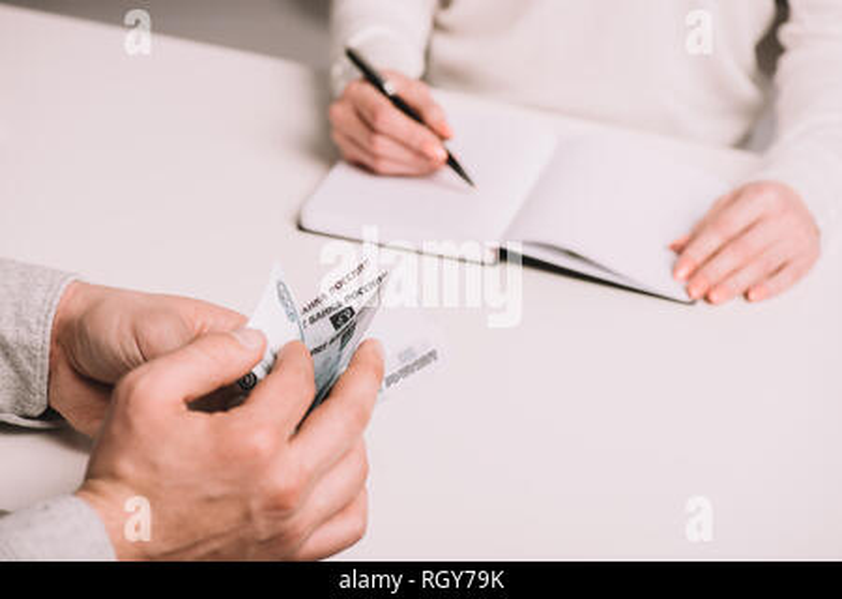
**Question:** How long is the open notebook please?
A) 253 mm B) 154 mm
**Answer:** A)

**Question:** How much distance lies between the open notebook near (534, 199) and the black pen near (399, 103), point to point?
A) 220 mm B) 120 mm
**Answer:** B)

